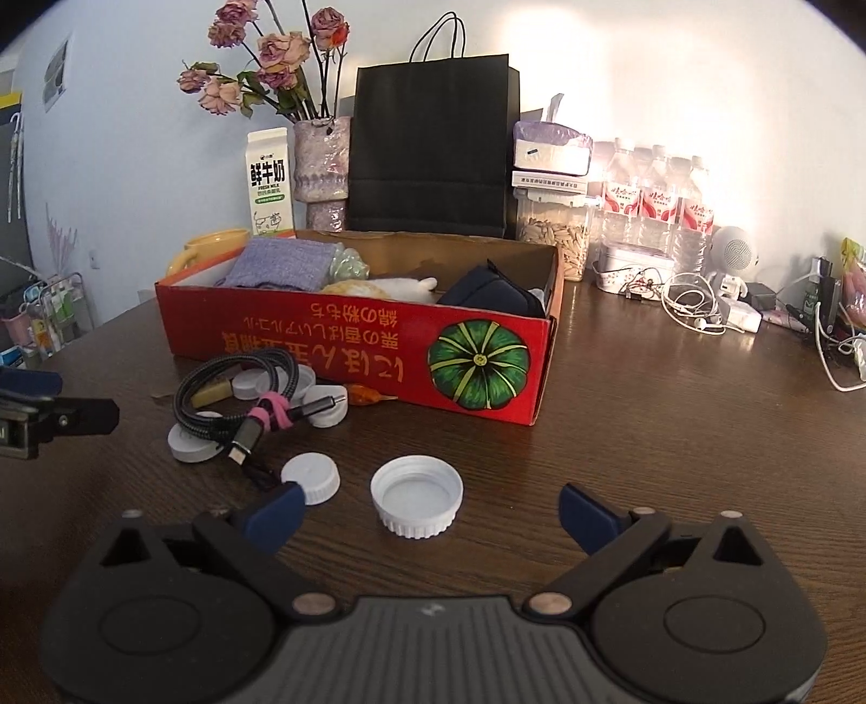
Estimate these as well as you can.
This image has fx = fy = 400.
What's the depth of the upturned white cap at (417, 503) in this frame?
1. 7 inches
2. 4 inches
1
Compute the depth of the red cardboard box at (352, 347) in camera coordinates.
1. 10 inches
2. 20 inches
1
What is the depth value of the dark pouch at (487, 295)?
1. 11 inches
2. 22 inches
1
